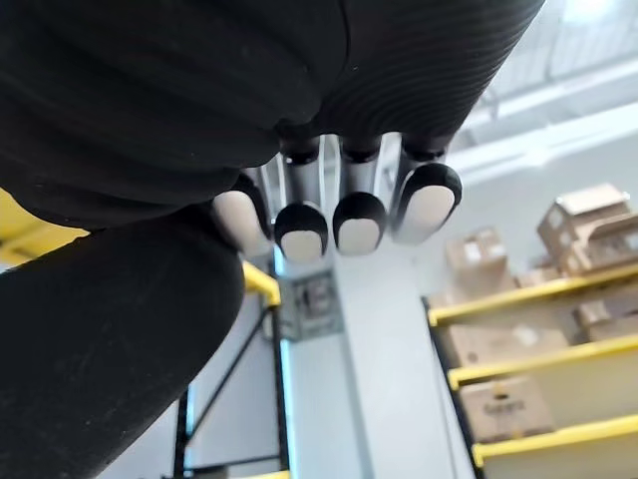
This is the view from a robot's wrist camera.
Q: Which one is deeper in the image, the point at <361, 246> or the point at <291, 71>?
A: the point at <361, 246>
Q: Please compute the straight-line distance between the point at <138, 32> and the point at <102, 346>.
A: 2.7 in
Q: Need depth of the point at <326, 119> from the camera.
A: 3.3 in
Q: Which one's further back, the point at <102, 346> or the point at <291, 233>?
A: the point at <291, 233>
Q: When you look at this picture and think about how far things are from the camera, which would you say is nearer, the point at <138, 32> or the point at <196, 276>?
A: the point at <138, 32>
